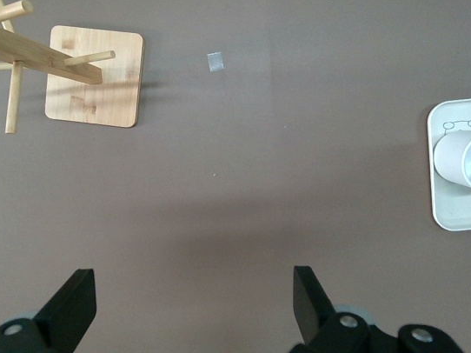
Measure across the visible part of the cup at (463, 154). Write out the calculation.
Physical size ~ 8.6 cm
Opposite edges: (463, 130), (463, 185)
Apparent size = 185 - 130 = 55 px
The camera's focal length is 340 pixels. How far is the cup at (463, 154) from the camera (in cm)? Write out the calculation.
Distance from the camera = focal length * physical size / apparent size = 340 * 8.6 / 55 = 53.2 cm
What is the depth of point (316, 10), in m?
0.56
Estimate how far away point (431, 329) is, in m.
0.10
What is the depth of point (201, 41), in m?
0.57
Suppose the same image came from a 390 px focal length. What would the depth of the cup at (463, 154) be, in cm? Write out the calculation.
Distance from the camera = focal length * physical size / apparent size = 390 * 8.6 / 55 = 61.0 cm
